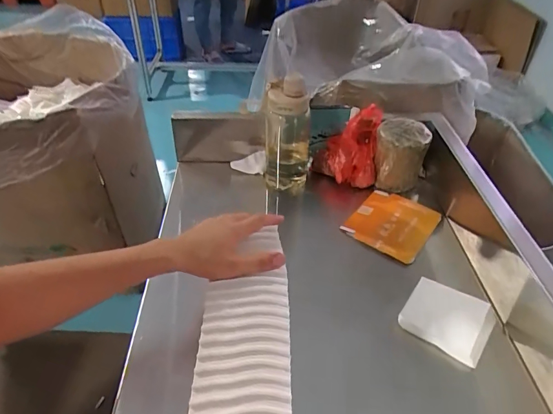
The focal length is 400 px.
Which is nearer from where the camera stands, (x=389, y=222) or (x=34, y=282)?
(x=34, y=282)

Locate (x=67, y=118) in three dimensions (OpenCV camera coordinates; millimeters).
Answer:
(-562, -239, 1074)

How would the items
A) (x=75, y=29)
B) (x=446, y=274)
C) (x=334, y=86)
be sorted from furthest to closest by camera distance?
(x=75, y=29) > (x=334, y=86) > (x=446, y=274)

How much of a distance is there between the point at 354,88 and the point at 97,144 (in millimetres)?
783

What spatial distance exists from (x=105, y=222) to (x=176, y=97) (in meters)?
1.49

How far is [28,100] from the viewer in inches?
56.56

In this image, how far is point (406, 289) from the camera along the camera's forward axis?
0.57 m

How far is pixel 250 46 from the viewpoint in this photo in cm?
244.4

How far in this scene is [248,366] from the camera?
0.40 meters

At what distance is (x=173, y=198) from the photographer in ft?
2.73

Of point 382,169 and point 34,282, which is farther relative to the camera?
point 382,169

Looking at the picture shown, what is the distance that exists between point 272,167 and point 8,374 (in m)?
1.23

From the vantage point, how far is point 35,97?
1.45 meters

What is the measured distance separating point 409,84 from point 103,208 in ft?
3.29

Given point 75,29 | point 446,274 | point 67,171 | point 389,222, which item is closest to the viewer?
point 446,274

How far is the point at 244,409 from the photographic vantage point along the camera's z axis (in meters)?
0.37

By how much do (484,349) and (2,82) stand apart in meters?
1.71

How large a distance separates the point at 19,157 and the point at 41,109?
44.8 centimetres

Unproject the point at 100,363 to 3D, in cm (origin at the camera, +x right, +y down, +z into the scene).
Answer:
(-60.0, 53.4, 135.9)

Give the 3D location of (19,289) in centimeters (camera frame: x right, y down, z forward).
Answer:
(-25.1, 8.1, 38.8)

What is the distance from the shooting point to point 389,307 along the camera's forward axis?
0.55 m

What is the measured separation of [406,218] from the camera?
0.69 metres
